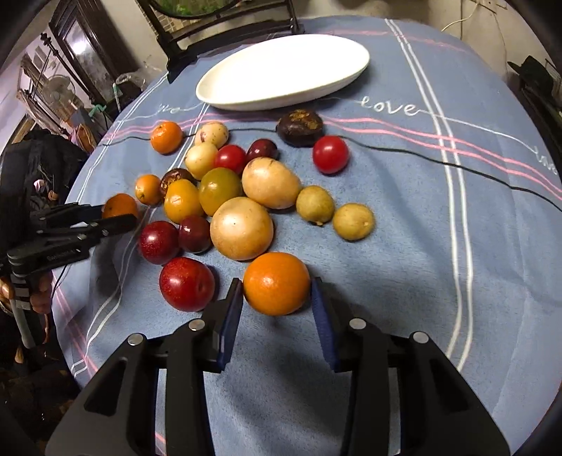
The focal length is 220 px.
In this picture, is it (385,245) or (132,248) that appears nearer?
(385,245)

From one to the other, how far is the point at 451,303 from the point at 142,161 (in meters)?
0.397

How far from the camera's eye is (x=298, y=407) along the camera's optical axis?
0.105 m

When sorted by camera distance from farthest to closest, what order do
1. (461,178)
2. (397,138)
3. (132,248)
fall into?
1. (132,248)
2. (397,138)
3. (461,178)

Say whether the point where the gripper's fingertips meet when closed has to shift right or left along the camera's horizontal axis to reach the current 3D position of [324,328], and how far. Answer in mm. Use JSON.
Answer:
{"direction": "right", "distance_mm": 18}

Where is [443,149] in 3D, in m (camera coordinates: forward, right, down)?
(0.148, 0.155, -0.074)

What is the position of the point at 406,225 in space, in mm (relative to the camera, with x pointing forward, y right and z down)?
(137, 93, -2)

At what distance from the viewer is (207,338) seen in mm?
70

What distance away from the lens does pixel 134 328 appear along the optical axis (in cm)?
16.0

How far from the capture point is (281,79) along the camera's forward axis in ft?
0.836

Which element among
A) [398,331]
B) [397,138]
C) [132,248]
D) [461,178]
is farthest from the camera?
[132,248]

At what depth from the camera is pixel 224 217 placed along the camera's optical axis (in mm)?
145

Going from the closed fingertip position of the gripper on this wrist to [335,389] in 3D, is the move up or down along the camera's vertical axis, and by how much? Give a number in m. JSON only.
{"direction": "down", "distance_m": 0.066}

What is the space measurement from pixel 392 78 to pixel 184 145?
295mm

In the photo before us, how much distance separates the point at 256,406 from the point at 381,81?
0.358m

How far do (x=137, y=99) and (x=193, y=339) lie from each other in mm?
649

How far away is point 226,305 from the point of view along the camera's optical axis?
3.56 inches

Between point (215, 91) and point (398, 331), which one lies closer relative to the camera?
point (398, 331)

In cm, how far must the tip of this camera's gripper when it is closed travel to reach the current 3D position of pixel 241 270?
4.1

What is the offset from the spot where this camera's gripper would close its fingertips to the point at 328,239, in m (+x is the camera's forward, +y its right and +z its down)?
(0.021, 0.034, -0.029)

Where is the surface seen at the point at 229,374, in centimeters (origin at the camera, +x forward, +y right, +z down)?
(12.6, -3.5, 10.4)

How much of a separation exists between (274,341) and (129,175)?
1.005ft

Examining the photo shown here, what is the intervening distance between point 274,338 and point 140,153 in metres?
0.331

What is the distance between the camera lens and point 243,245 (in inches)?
5.59

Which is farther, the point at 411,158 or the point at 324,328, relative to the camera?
the point at 411,158

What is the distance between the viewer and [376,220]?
0.145 m

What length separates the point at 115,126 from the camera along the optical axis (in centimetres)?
37.9
